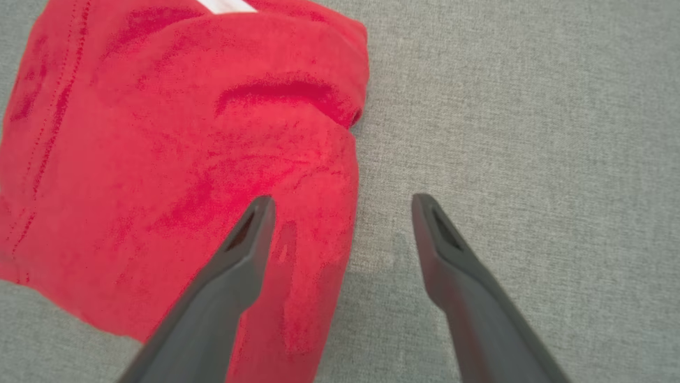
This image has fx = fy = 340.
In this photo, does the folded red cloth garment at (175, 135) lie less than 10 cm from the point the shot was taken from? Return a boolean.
False
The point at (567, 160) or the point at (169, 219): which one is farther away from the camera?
The point at (567, 160)
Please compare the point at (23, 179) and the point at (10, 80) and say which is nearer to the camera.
The point at (23, 179)
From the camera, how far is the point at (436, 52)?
19 cm
